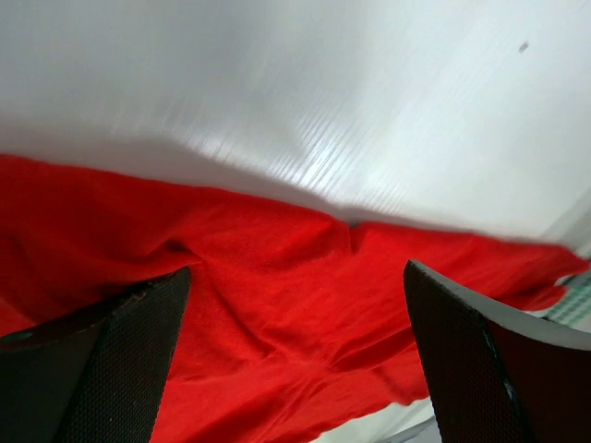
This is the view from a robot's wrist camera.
Q: If I'm looking through this camera, how far away is the spot at (386, 382)? Give it in inches. Return JSON.
A: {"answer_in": 15.8}
Q: How far away does the red cloth at (276, 295) sit from the point where this was shot? Give it in inches. Return JSON.
A: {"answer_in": 7.3}
Q: Depth to the spot at (37, 150), please. Give it in inches. Return JSON.
A: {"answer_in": 3.8}
Q: camera to the spot at (40, 147) distance pls
Give it in inches. Return JSON.
A: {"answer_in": 3.8}
Q: What's the range from the camera to the spot at (228, 41)? Give it in inches. Return JSON.
A: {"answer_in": 4.0}
